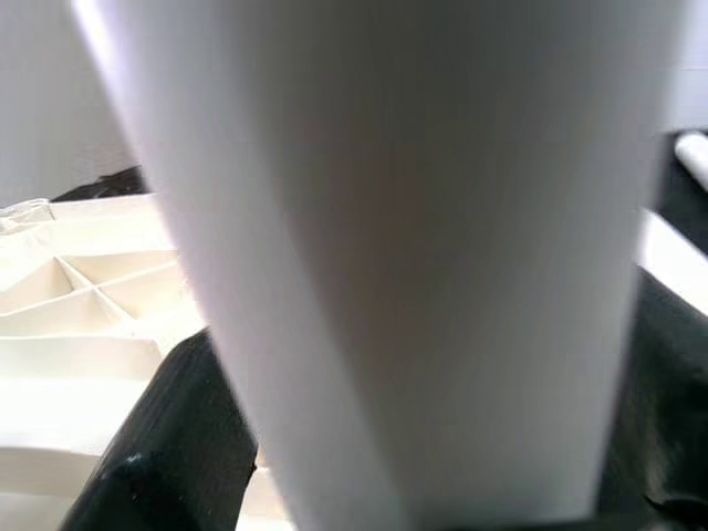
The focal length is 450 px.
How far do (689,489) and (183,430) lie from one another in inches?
2.70

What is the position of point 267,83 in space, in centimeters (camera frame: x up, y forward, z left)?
(1.6, 4.2, 0.8)

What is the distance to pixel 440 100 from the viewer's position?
0.139 ft

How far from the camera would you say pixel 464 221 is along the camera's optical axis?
4.8 cm

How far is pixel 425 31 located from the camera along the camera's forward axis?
39mm

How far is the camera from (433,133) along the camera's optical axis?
4.3 centimetres

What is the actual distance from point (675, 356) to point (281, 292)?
54 millimetres

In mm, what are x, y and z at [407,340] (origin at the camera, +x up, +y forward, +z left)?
(-9, 53, -6)

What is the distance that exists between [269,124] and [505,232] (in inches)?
1.09

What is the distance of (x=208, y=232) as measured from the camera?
52mm

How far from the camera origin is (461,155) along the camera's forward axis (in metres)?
0.04

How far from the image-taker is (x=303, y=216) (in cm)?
4.7

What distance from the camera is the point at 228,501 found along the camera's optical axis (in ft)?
0.23

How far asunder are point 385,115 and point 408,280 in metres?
0.02

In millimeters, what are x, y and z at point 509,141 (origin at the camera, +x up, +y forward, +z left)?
(12, 46, -16)

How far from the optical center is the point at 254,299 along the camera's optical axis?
5.4cm

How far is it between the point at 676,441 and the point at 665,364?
10 mm

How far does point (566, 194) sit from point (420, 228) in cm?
1.8
